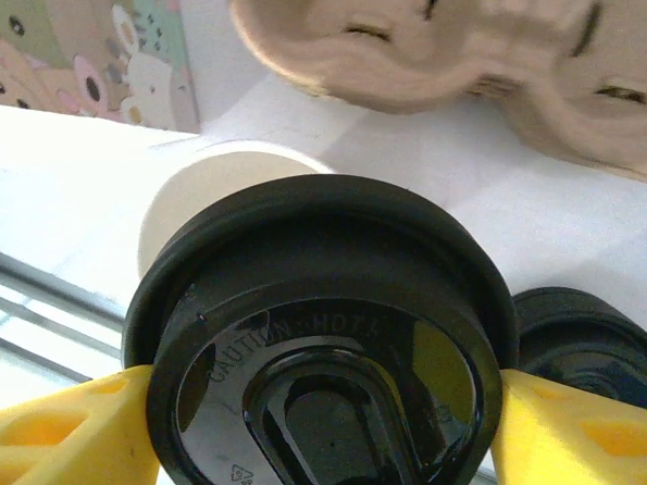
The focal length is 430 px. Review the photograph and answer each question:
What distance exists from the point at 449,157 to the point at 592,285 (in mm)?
104

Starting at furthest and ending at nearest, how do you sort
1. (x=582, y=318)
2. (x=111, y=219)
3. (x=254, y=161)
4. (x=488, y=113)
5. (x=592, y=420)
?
(x=111, y=219)
(x=488, y=113)
(x=582, y=318)
(x=254, y=161)
(x=592, y=420)

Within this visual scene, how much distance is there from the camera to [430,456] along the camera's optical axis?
0.292 feet

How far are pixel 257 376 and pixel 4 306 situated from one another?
0.293m

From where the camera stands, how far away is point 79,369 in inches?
11.47

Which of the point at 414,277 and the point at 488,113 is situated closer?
the point at 414,277

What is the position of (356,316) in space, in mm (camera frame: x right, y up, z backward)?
(6, -13, -77)

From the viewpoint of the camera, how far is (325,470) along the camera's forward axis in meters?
0.087

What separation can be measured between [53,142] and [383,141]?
0.671 feet

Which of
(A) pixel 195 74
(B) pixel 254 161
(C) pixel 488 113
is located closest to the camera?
(B) pixel 254 161

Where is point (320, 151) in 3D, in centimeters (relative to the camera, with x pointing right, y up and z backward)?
(-0.2, 5.1, -23.9)

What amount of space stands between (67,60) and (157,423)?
133 mm

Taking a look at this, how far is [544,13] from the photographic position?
5.44 inches

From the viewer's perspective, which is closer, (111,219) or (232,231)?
(232,231)

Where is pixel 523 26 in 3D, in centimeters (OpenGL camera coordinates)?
(6.8, 7.3, -14.2)

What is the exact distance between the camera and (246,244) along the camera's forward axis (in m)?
0.083

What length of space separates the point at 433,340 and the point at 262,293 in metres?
0.033

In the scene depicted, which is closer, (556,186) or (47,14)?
(47,14)

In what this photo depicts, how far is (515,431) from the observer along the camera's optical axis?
0.079 meters

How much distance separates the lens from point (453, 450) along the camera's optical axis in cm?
8.8

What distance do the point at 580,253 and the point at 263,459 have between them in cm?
20.7

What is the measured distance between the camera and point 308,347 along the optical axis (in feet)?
0.259

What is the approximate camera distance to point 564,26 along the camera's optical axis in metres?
0.140
